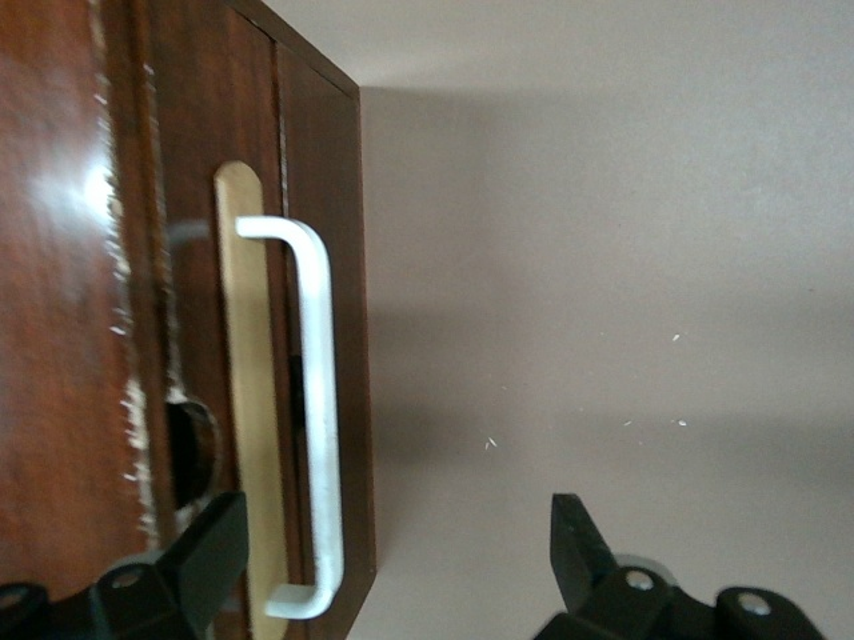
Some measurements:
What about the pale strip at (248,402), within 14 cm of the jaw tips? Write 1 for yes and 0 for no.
1
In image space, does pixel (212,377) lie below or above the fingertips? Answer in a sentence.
In the picture, pixel (212,377) is above the fingertips.
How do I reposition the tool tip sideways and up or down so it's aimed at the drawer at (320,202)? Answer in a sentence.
Depth aside, aligning with the drawer at (320,202) needs a move of 4.7 cm to the left and 11.7 cm up.
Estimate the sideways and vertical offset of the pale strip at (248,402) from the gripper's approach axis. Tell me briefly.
Move 6.1 cm to the left and 2.9 cm up.
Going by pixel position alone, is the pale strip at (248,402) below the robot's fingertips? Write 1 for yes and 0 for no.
0.
